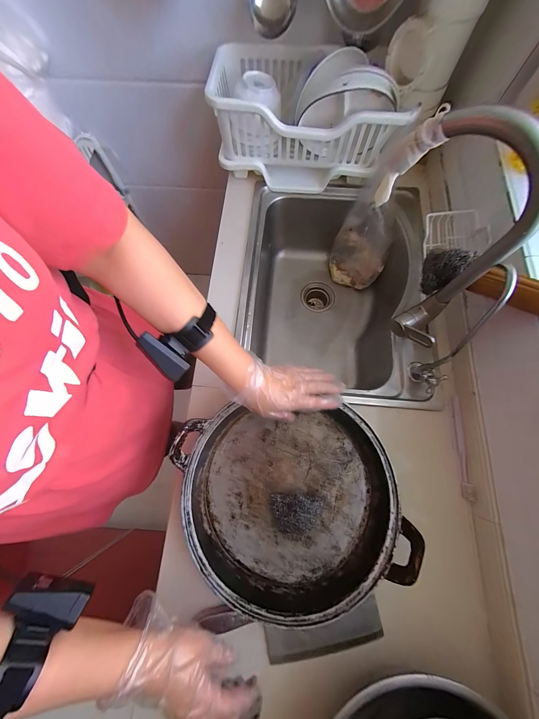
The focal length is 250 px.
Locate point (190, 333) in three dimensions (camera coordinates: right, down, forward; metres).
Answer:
(-0.098, -0.033, 0.304)

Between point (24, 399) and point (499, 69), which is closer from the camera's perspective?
point (24, 399)

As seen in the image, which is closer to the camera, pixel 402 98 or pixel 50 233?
pixel 50 233

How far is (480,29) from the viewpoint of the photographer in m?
0.485

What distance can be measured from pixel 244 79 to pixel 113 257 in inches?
24.44

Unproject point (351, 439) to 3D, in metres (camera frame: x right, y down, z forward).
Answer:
(0.157, 0.152, 0.469)

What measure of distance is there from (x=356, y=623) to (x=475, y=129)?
2.214 ft

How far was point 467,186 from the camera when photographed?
594 mm

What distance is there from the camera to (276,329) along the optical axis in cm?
79.6

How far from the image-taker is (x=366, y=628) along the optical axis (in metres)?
0.395

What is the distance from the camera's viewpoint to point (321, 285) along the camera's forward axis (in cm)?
81.1

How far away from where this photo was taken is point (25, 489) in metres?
0.194

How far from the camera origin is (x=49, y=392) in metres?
0.191

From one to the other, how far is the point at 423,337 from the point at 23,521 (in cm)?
62.3

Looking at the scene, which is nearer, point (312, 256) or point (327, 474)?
point (327, 474)

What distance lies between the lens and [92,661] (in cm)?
25.6

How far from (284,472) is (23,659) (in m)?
0.347

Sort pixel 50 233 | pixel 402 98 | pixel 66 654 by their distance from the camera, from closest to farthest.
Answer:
pixel 50 233 → pixel 66 654 → pixel 402 98

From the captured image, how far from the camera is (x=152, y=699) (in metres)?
0.273

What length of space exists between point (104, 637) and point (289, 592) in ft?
0.831

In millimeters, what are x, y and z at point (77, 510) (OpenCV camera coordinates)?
(-284, 223, 363)

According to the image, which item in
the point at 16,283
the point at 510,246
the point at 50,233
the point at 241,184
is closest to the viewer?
the point at 16,283

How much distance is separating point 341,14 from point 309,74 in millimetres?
86
